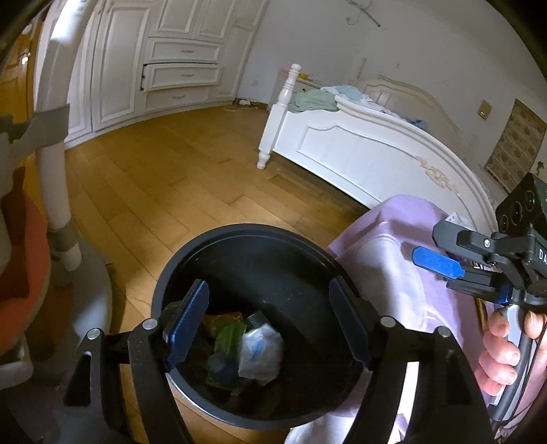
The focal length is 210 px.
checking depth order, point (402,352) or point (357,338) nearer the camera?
point (402,352)
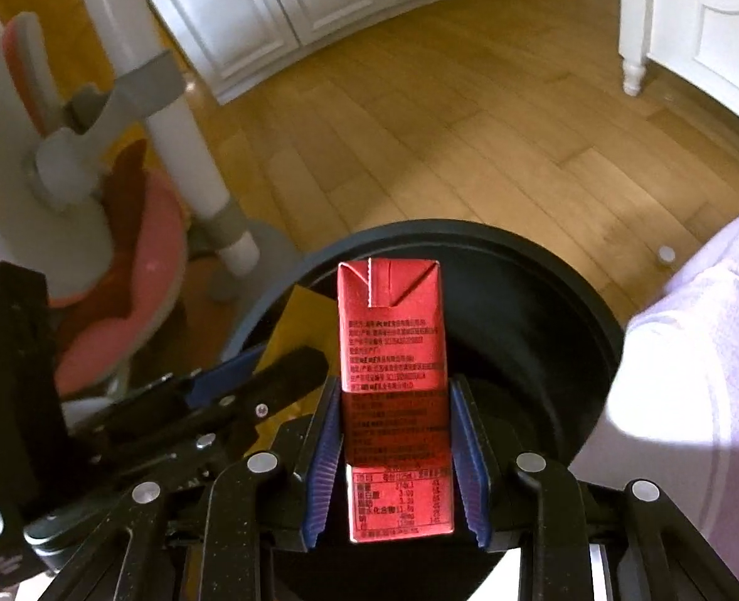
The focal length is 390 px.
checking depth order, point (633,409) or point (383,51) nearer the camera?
point (633,409)
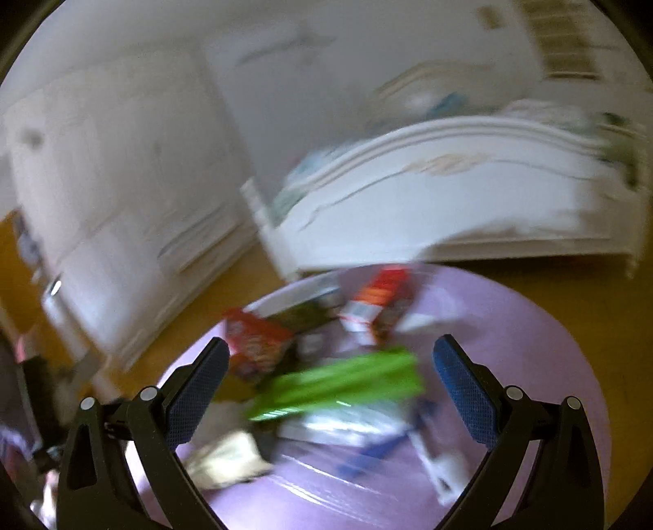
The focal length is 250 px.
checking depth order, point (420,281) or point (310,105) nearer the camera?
point (420,281)
